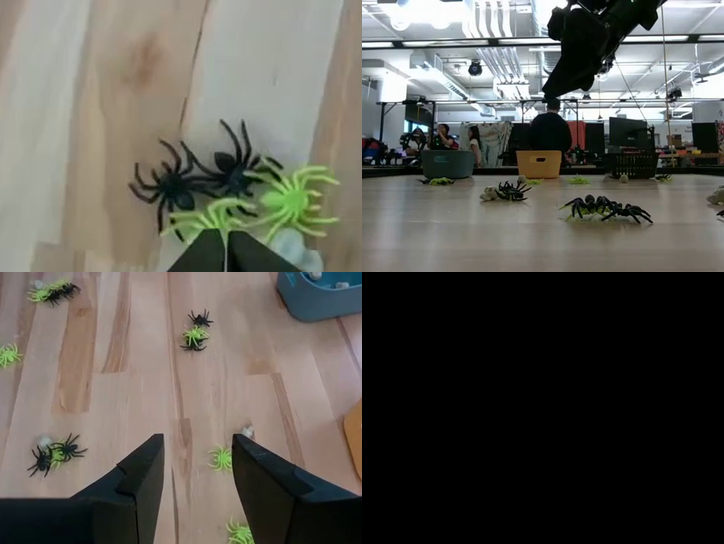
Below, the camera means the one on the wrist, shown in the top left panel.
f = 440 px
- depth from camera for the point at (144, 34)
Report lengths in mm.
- Around 157 millimeters
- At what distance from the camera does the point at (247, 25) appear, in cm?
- Around 15.7 centimeters
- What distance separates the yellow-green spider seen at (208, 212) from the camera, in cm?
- Around 15.1 centimeters
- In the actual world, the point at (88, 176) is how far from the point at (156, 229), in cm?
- Around 3.0 centimeters
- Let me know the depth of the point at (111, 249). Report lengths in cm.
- Around 15.2 centimeters
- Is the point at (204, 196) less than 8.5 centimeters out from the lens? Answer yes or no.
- No
